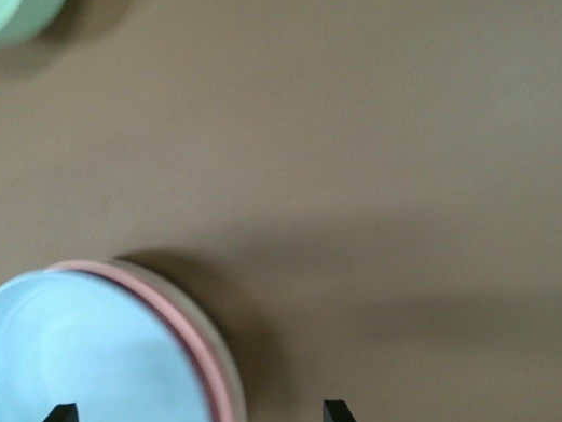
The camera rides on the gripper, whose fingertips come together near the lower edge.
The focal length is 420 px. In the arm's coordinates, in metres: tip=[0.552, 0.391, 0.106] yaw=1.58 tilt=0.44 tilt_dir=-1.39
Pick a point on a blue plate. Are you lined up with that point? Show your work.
Blue plate: at (87, 390)
Spot straight below the gripper: (283, 323)
Gap right in the picture ≈ -0.129 m
Gap up in the picture ≈ -0.054 m
Picture right, in the arm's axes = (cos(yaw), sin(yaw)) = (cos(1.58), sin(1.58)) = (-0.009, 1.000)
Picture up, in the arm's axes = (-sin(yaw), cos(yaw)) = (-1.000, -0.009)
Move = gap right × picture right + gap up × picture up = -0.129 × (-0.009, 1.000) + (-0.054) × (-1.000, -0.009) = (0.055, -0.129) m
Target = tip + move = (0.552, 0.391) + (0.055, -0.129) = (0.607, 0.262) m
Distance to move = √(0.055² + (-0.129)²) = 0.140 m
Lined up (within 0.02 m)? 0.140 ≥ 0.02, so no
